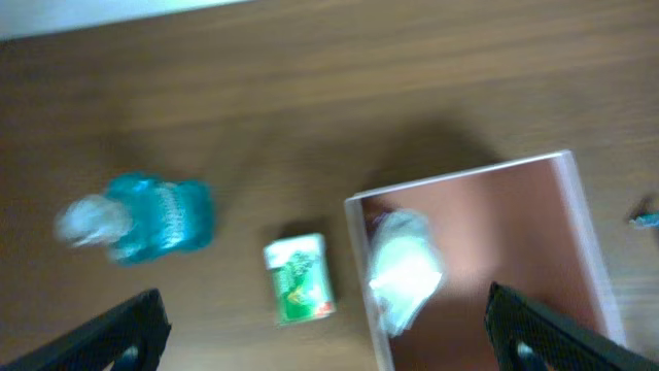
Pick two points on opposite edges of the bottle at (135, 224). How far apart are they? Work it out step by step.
Real span ≈ 7.7 cm
Opposite edges: (124, 174), (143, 261)
Span in the image = √((143 - 124)² + (261 - 174)²) = 89 px
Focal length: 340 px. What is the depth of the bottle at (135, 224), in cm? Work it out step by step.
Depth = focal length · real span / span in the image = 340 · 7.7 / 89 = 29.4 cm
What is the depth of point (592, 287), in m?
0.288
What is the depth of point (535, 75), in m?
0.388
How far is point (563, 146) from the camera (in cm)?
37.9
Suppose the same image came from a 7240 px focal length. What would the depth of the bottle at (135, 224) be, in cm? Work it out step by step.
Depth = focal length · real span / span in the image = 7240 · 7.7 / 89 = 626.4 cm
